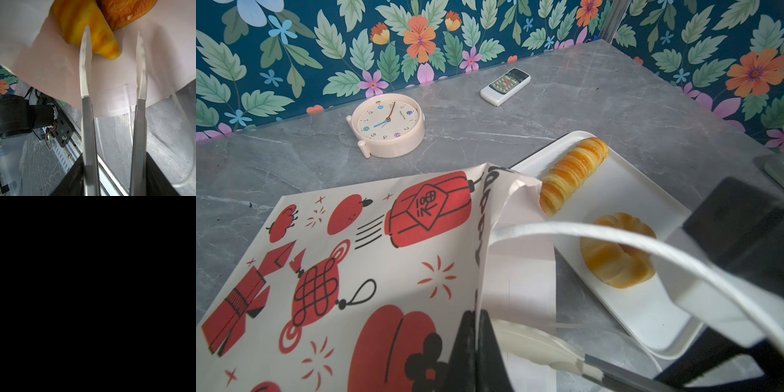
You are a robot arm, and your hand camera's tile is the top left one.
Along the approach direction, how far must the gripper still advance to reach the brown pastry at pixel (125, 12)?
Roughly 14.8cm
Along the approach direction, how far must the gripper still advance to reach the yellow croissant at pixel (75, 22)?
Roughly 11.2cm
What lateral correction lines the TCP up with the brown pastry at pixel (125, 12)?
Right: 2.0cm
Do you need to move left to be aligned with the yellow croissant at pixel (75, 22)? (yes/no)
Yes
